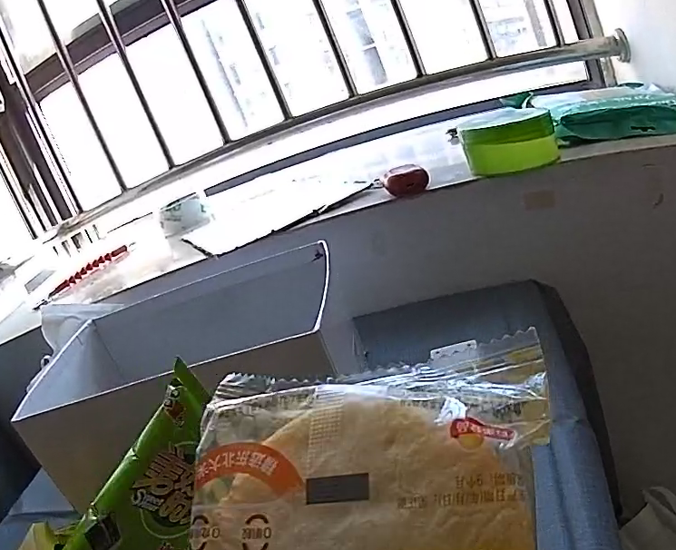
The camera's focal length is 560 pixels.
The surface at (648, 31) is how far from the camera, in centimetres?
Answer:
70.4
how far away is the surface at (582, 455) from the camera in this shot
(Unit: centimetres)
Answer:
32.3
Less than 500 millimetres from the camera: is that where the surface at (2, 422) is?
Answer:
nope
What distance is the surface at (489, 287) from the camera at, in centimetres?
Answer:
60.0
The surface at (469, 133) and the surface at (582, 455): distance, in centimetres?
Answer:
35.1
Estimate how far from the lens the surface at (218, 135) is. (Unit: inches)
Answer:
41.3
